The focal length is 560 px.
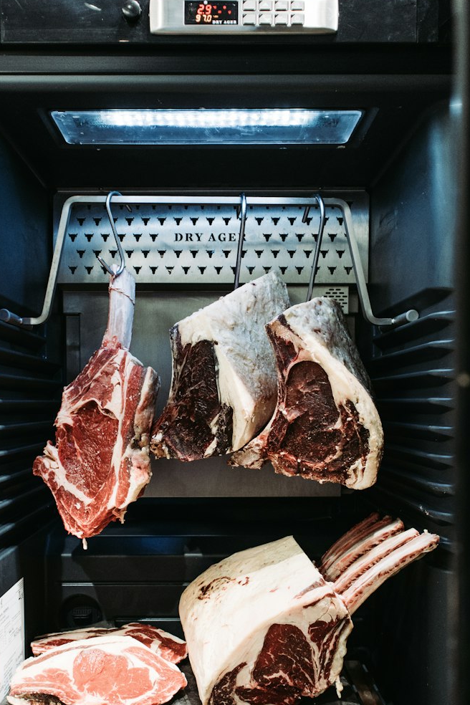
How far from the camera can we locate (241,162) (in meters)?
1.06

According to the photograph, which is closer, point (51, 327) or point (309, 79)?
point (309, 79)

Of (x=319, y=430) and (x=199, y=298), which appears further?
(x=199, y=298)

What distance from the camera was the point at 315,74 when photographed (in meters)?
0.80

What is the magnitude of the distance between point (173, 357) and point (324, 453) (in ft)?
0.97

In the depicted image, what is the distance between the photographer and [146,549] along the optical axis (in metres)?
1.03

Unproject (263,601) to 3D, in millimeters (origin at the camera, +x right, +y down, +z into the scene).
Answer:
(42, 370, 792)

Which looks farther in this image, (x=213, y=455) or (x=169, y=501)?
(x=169, y=501)

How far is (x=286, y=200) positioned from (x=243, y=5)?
0.41 m

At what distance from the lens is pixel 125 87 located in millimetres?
788

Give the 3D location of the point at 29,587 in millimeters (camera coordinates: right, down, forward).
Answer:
(-358, 407, 914)

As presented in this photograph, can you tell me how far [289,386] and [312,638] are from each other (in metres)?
0.38

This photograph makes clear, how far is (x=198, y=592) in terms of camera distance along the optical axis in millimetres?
907

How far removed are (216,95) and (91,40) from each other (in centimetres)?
17

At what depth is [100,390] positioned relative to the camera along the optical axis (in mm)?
911

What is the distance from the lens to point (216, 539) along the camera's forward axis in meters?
1.04

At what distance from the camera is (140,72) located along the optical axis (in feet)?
2.57

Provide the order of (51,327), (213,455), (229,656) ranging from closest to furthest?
(229,656), (213,455), (51,327)

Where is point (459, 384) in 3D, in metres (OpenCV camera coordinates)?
(0.12, 0.02, 0.29)

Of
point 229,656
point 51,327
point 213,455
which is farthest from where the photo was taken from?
point 51,327

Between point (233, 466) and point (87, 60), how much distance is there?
69 cm

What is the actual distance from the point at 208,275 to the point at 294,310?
29 centimetres

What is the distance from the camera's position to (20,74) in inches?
30.7
